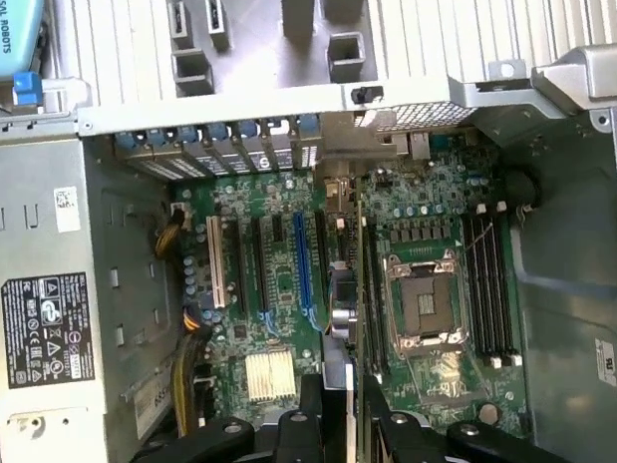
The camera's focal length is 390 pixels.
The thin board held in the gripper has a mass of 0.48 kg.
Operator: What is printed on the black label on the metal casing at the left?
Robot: White text and symbols
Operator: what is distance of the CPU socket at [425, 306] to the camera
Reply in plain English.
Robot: Measured from the camera, the CPU socket at [425, 306] is 38.0cm away.
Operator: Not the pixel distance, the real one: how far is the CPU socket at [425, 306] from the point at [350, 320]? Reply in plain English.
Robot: From the CPU socket at [425, 306] to the point at [350, 320] it is 26.5cm.
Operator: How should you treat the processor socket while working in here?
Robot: Avoid touching or bumping it, because its contacts are delicate and easily damaged.
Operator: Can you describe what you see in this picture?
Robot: You are looking down into an open metal computer case with a green motherboard inside, while your black gripper reaches in from the bottom holding a thin board upright.
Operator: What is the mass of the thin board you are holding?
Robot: The thin board has a mass of 0.48 kg.
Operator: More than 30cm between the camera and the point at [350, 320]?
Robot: no
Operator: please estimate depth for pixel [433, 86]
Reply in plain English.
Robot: Pixel [433, 86] is at a depth of 23.5cm.
